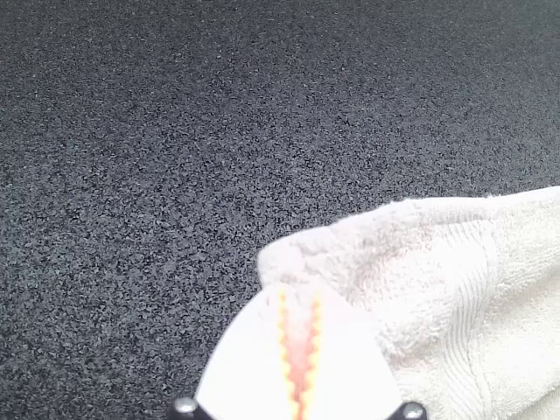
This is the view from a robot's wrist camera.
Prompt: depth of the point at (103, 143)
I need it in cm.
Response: 23.0

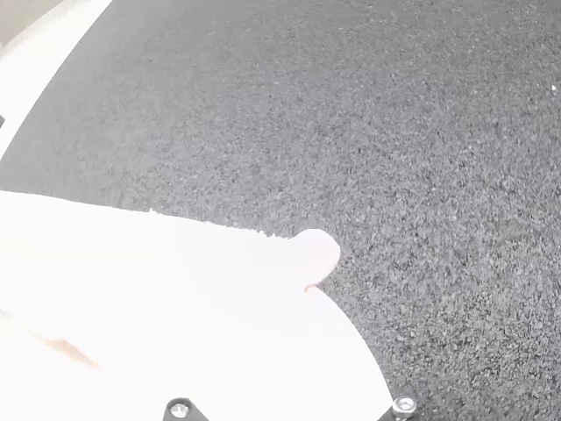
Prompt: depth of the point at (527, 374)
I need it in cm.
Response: 16.4

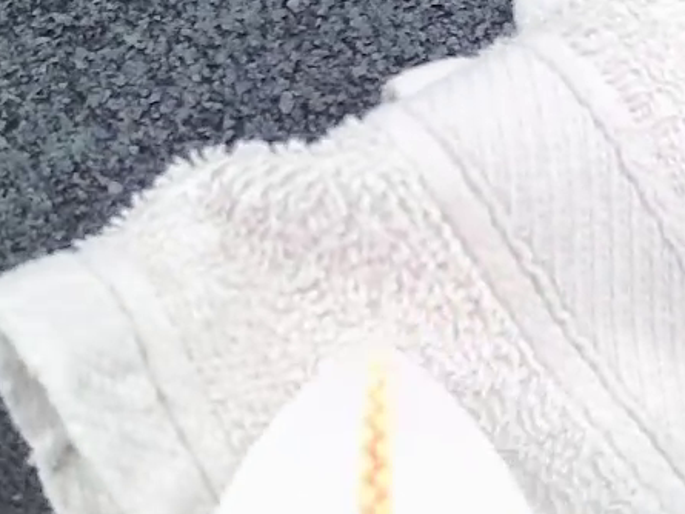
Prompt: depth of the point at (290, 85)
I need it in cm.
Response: 13.8

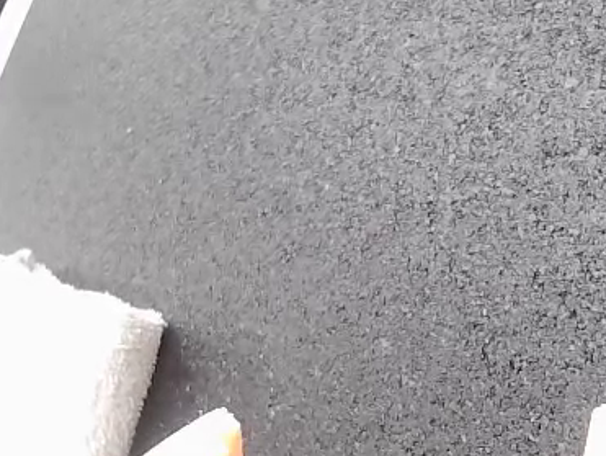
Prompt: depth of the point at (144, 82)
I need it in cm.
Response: 40.3

